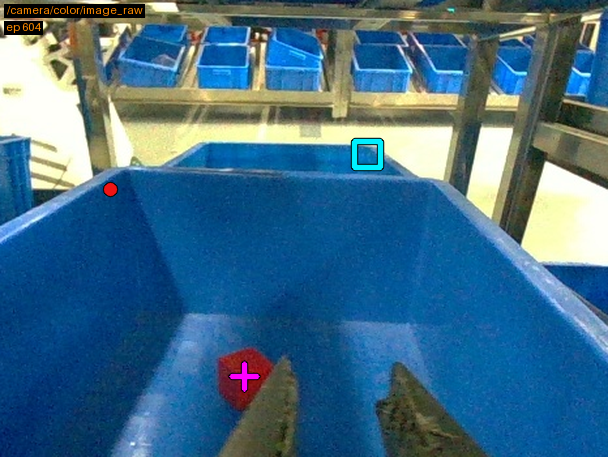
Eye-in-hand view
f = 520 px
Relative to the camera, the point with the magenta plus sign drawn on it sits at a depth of 425 mm.
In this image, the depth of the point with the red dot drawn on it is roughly 503 mm.
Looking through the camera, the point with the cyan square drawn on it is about 955 mm away.
